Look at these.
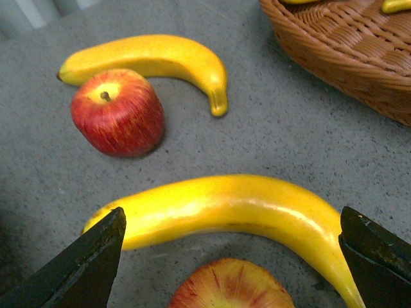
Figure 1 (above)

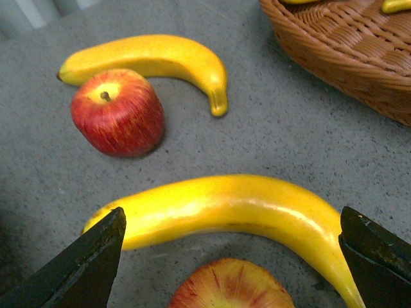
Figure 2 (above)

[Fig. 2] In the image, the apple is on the left.
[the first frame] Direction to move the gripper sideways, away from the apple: right.
